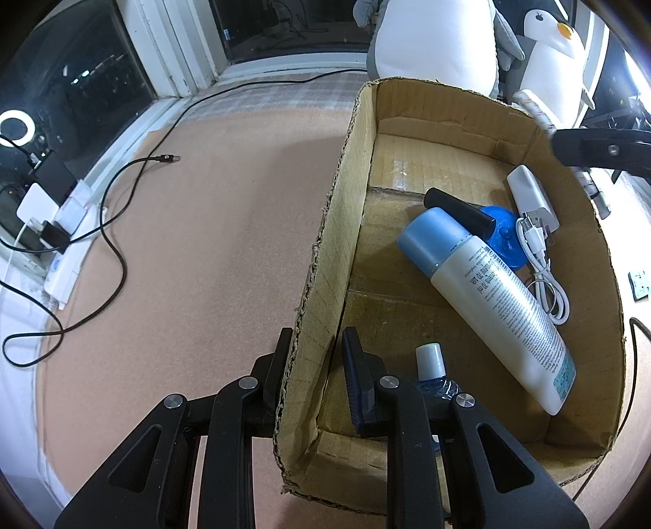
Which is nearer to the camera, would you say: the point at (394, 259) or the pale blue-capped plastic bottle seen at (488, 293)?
The pale blue-capped plastic bottle seen at (488, 293)
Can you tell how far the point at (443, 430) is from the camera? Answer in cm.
6.1 cm
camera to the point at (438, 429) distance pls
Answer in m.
0.062 m
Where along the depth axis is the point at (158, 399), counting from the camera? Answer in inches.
5.0 in
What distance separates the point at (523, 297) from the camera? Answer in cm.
9.7 cm
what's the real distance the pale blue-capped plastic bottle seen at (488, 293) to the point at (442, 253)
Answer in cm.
3.2 cm
